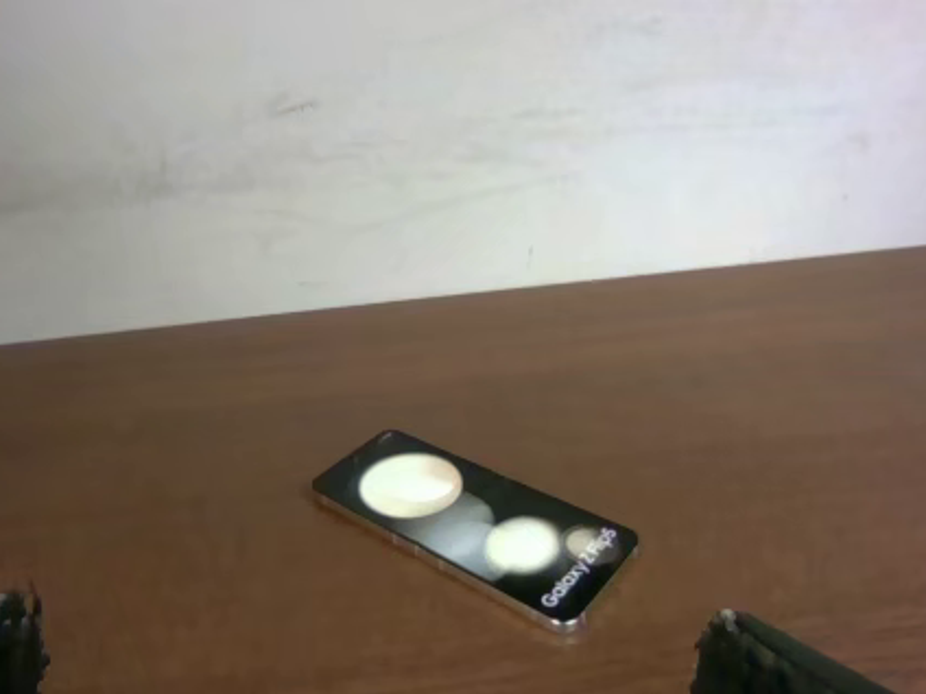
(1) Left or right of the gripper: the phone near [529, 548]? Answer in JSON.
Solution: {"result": "right"}
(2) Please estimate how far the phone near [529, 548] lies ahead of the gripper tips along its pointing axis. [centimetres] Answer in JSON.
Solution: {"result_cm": 19.8}
